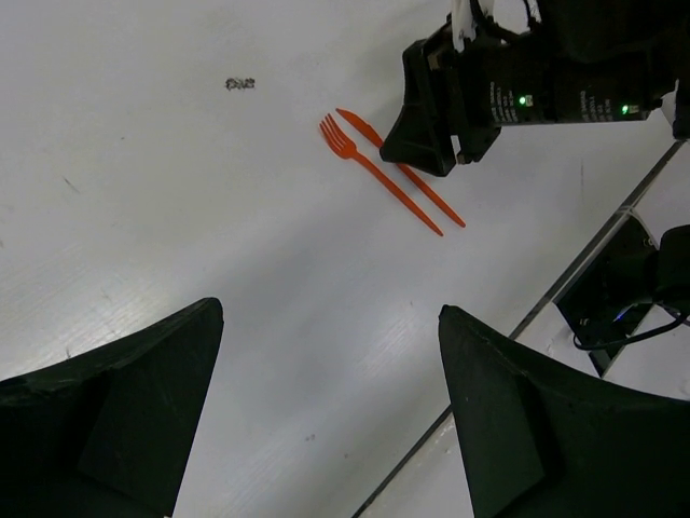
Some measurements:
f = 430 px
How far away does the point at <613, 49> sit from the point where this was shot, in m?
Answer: 0.220 m
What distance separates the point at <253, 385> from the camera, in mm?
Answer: 372 mm
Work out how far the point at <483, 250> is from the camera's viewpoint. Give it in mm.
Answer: 485 mm
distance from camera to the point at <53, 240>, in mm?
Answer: 330 mm
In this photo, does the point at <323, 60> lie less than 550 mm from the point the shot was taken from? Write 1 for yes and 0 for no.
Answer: 1
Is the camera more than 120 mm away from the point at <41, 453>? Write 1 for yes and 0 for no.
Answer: 0
